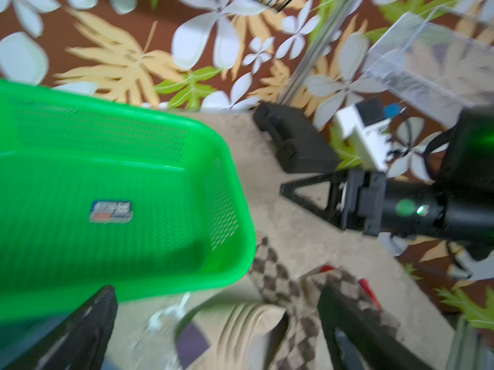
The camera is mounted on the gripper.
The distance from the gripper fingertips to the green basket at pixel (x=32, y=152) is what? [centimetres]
around 37.6 cm
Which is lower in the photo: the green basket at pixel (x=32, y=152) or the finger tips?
the finger tips
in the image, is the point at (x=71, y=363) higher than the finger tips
no
